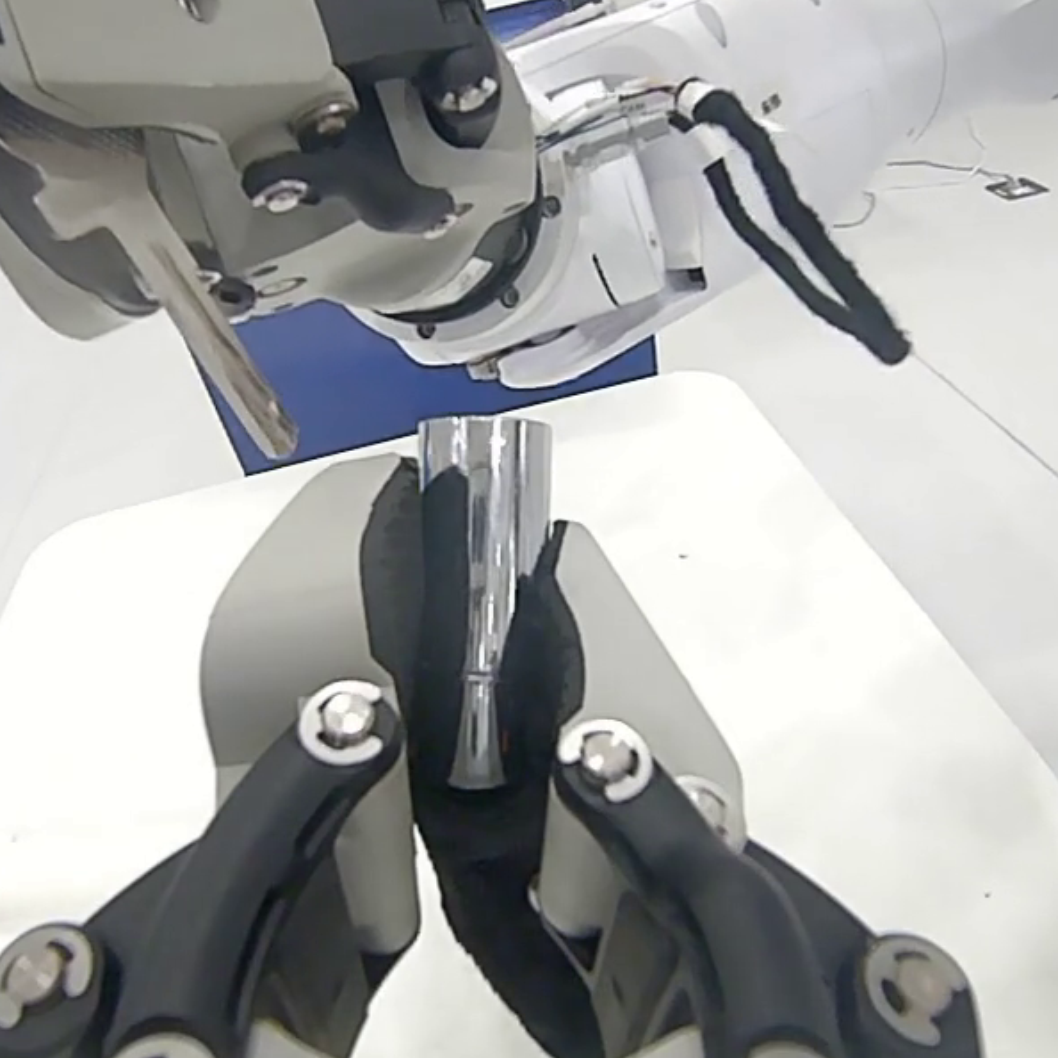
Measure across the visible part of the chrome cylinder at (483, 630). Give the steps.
Physical span ≈ 4.9 cm
Edges: (483, 417), (483, 788)
Span in the image = 788 - 417 = 371 px
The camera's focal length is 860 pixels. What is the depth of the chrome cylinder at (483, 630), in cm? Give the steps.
Depth = focal length · physical span / span in the image = 860 · 4.9 / 371 = 11.4 cm
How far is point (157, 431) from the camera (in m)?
2.155
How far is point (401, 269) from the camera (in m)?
0.190
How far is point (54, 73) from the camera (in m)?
0.086
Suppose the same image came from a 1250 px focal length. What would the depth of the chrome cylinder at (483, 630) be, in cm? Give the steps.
Depth = focal length · physical span / span in the image = 1250 · 4.9 / 371 = 16.5 cm
